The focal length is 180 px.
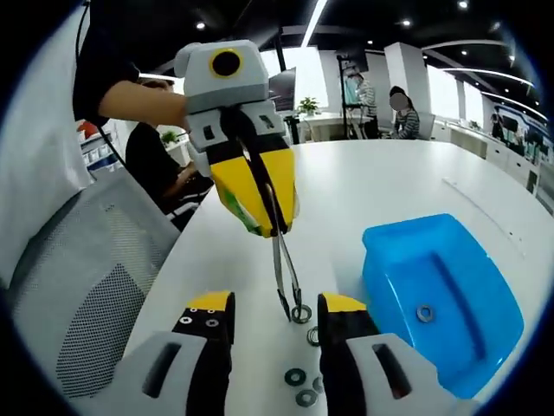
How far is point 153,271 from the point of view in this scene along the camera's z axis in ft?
0.761

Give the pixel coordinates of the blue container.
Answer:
(389, 269)

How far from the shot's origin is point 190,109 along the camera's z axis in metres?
0.132

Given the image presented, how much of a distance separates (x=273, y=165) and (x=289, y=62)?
15.256ft

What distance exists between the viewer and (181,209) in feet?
2.221

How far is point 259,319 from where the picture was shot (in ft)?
0.470

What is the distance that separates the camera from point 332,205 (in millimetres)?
286

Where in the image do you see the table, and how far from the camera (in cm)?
(381, 182), 33.2 cm

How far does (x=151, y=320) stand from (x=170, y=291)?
0.046 meters

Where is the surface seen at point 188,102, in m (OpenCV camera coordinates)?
(-0.079, -0.096, 0.126)

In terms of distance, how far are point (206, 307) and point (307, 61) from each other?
15.722 ft

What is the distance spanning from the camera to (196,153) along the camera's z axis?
0.365 ft

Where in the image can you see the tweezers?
[278, 261]

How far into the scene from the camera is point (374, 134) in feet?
6.699

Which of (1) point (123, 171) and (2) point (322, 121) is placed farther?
(2) point (322, 121)

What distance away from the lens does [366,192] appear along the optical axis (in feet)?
0.995

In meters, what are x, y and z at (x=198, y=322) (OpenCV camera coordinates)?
(-0.038, 0.053, 0.070)

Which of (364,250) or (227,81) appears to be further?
(364,250)

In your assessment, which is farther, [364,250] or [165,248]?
[165,248]

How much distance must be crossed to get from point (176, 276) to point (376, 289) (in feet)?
0.733
